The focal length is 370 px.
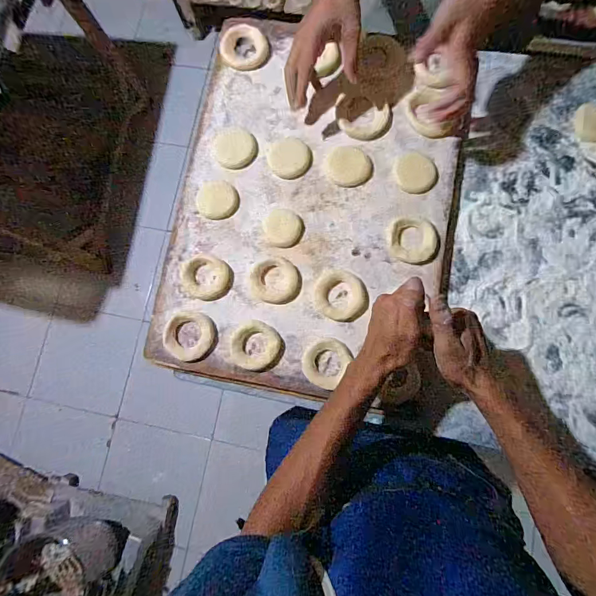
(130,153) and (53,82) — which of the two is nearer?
(53,82)

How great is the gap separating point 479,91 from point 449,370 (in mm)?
480

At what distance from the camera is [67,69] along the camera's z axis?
1359 millimetres

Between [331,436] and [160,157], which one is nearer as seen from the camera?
[331,436]

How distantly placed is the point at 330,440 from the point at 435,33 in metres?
0.520

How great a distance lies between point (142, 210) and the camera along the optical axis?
1.646 meters

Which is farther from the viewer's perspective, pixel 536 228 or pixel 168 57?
pixel 168 57

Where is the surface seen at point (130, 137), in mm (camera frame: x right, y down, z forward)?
(-736, -706, 1620)

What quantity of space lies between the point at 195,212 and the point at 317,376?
0.318 meters

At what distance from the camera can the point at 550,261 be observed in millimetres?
557

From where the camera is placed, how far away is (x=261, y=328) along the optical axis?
0.553 m

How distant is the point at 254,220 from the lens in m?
0.582

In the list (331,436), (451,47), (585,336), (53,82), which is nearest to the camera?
(331,436)

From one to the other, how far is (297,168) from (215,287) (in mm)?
230

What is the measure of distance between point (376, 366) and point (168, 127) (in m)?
1.748

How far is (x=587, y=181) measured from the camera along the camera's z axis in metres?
0.569

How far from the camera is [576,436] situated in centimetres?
51.3

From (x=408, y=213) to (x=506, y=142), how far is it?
0.211m

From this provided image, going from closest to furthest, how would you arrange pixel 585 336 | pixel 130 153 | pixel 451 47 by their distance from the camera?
pixel 451 47
pixel 585 336
pixel 130 153

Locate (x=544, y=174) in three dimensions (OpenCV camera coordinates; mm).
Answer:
(389, -195, 579)

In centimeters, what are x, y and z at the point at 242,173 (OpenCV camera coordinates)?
(-9.0, -20.0, 59.3)

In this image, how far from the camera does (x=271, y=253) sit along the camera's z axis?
0.566 metres

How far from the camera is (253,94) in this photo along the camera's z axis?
2.020ft
